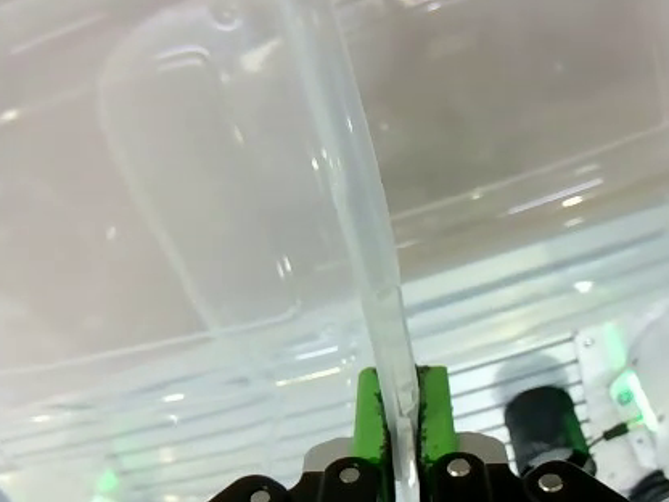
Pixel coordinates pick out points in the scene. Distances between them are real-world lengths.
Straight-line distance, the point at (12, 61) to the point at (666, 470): 66 cm.
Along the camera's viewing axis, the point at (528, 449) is 55 cm out.
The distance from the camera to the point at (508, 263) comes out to 37 cm.
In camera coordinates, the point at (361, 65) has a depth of 32 cm.
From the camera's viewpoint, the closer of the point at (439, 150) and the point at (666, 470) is the point at (439, 150).
